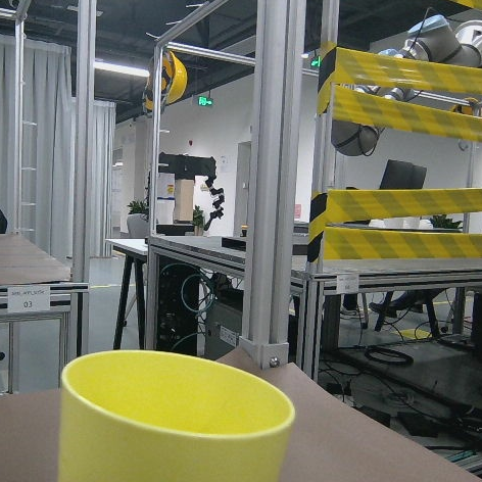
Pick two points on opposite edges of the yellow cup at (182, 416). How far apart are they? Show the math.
Actual size ≈ 9.5 cm
Opposite edges: (61, 416), (294, 416)
Apparent size = 294 − 61 = 233 px
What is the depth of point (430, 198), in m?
1.436
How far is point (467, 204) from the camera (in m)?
1.508
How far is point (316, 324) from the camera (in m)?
1.254
